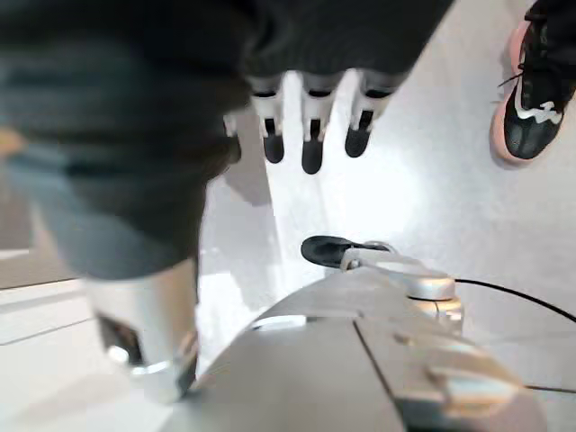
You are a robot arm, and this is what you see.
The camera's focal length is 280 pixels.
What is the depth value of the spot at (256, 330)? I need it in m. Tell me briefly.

It's about 0.102 m away.

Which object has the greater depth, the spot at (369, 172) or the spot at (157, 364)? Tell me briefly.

Farther: the spot at (369, 172)

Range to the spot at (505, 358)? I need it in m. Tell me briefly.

That's 0.546 m.

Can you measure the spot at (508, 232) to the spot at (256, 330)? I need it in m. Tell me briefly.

0.638 m or so.

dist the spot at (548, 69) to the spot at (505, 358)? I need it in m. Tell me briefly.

Straight line: 0.511 m.

